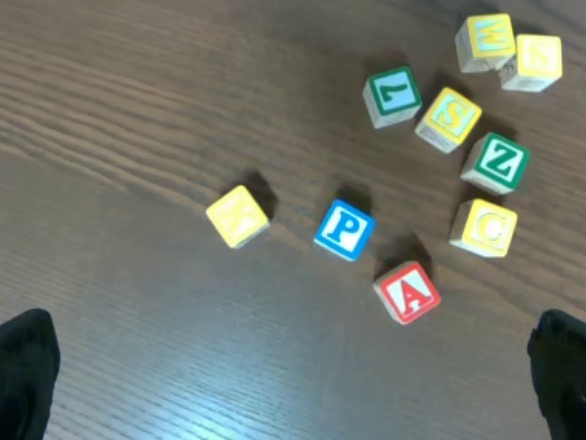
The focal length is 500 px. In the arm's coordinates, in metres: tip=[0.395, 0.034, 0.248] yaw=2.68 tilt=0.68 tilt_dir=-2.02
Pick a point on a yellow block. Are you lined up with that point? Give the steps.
Yellow block: at (489, 28)
Where the gripper would land, going straight down: (289, 296)
Error right in the picture ~ 0.137 m
Error up in the picture ~ 0.182 m
Picture right, in the arm's axes = (cos(yaw), sin(yaw)) = (cos(2.68), sin(2.68)) = (-0.895, 0.445)
Picture up, in the arm's axes = (-sin(yaw), cos(yaw)) = (-0.445, -0.895)
Move = error right * picture right + error up * picture up = 0.137 * (-0.895, 0.445) + 0.182 * (-0.445, -0.895) = (-0.204, -0.102) m
Goal = tip + move = (0.395, 0.034) + (-0.204, -0.102) = (0.191, -0.068) m
Length of the move = sqrt((-0.204)**2 + (-0.102)**2) = 0.228 m
Lined up (within 0.02 m)? 0.228 >= 0.02, so no
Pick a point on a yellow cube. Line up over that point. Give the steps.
Yellow cube: at (235, 215)
Where the gripper would land, going straight down: (289, 296)
Error right in the picture ~ -0.036 m
Error up in the picture ~ 0.052 m
Picture right, in the arm's axes = (cos(yaw), sin(yaw)) = (cos(2.68), sin(2.68)) = (-0.895, 0.445)
Picture up, in the arm's axes = (-sin(yaw), cos(yaw)) = (-0.445, -0.895)
Move = error right * picture right + error up * picture up = -0.036 * (-0.895, 0.445) + 0.052 * (-0.445, -0.895) = (0.009, -0.063) m
Goal = tip + move = (0.395, 0.034) + (0.009, -0.063) = (0.404, -0.029) m
Length of the move = sqrt(0.009**2 + (-0.063)**2) = 0.064 m
Lined up already (within 0.02 m)? 0.064 >= 0.02, so no
